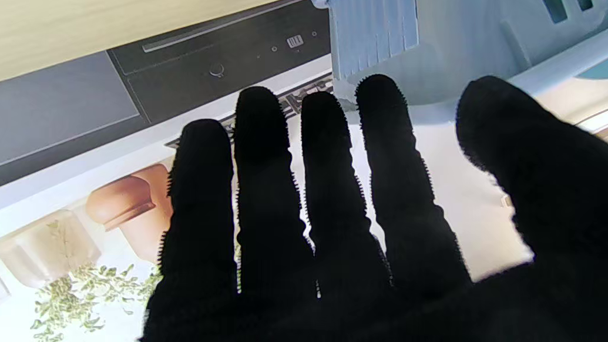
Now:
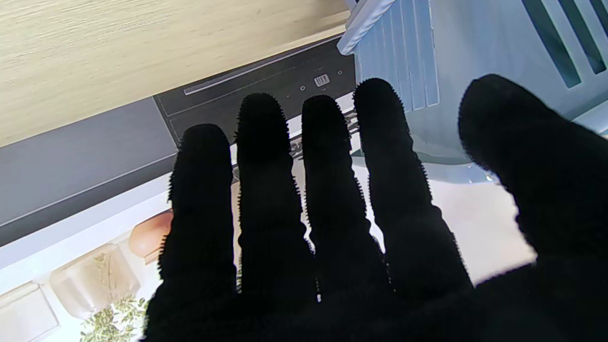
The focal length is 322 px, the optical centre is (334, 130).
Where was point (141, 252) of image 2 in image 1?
[100, 218]
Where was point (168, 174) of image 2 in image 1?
[128, 137]
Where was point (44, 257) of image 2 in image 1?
out of view
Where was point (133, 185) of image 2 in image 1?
[88, 148]
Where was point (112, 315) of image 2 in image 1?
[70, 283]
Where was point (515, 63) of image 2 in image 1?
out of view
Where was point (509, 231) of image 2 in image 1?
[478, 197]
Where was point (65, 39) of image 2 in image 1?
out of view
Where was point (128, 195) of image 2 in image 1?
[82, 159]
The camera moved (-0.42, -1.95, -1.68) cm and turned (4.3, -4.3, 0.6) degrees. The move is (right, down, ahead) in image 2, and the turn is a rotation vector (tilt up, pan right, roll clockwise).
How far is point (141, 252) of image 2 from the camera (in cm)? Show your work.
In image 1: (100, 218)
Lens distortion: small
Corrected for the turn = (100, 218) rotated by (-4.3, 4.3, -0.6) degrees = (131, 242)
Parallax in x = 131 - 141 = -10 px
Pixels from centre = 131 - 334 = -203 px
Depth = (focal length * move right - pixels from centre * move ahead) / parallax = (322 * (-0.42) - (-203) * (-1.68)) / (-10) = (-135.24 - 341.04) / (-10) = -476.28 / (-10) = 47.6 cm
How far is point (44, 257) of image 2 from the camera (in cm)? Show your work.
In image 1: out of view, so can't triangulate
Depth by eye ~ 41.4 cm
